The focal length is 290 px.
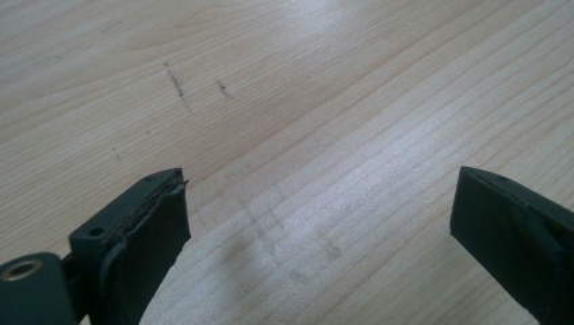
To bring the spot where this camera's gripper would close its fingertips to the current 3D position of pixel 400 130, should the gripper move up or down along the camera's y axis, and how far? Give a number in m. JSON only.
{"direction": "up", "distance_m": 0.022}

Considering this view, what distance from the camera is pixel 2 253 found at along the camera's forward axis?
0.132 metres

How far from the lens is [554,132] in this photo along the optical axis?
13.0cm

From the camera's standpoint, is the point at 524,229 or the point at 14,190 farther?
the point at 14,190

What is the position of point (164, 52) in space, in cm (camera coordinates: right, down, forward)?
(-7.4, -6.7, 17.6)

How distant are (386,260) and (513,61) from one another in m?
0.123

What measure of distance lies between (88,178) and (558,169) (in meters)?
0.213

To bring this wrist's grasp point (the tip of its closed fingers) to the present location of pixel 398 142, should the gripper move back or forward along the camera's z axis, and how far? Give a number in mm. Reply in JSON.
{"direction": "forward", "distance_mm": 22}

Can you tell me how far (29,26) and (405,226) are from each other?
0.879 feet

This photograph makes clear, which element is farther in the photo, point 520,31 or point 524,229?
point 520,31

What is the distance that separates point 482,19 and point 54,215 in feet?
0.798

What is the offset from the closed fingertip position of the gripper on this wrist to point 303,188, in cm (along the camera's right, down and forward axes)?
(-0.2, 0.4, 1.7)

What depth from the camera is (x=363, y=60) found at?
0.158 metres

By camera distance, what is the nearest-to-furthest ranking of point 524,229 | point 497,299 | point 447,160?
point 524,229
point 497,299
point 447,160

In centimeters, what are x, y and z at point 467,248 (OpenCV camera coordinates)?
(5.5, 2.6, 8.9)

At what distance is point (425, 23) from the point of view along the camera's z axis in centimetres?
16.5

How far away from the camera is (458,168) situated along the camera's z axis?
0.127m

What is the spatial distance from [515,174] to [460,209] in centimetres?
5.5

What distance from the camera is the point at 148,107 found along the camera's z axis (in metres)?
0.159

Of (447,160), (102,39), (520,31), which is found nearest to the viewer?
(447,160)

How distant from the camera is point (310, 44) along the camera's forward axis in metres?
0.167

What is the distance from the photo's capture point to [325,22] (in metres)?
0.173

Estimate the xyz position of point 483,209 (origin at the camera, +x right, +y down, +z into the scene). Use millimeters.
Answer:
(54, 13, 80)

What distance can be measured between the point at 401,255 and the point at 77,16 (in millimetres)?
248

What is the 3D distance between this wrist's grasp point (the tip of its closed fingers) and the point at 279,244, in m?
0.030

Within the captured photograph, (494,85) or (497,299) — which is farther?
(494,85)

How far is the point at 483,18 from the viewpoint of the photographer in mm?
162
